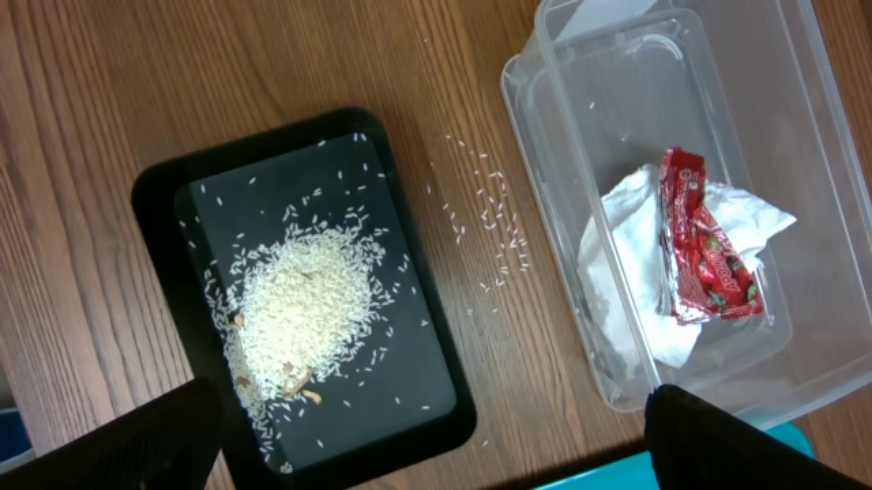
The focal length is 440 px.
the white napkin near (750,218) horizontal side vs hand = right
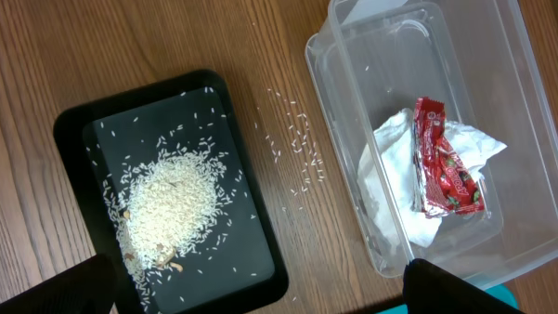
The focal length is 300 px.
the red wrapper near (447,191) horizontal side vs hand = right
